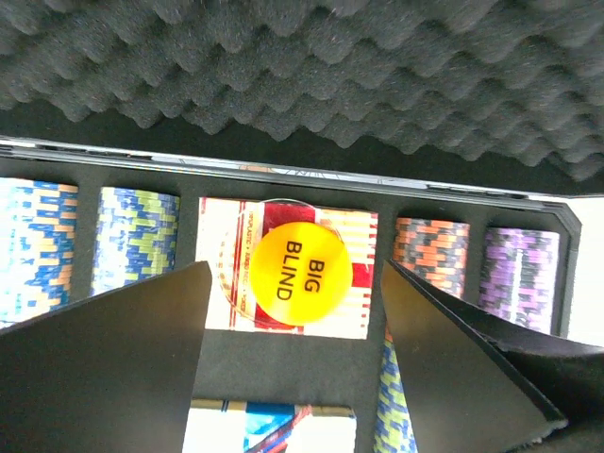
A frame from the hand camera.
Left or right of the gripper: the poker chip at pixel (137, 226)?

left

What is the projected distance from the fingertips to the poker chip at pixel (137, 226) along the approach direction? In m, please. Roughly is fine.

~0.03 meters

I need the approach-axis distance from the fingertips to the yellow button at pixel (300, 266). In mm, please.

~15 millimeters

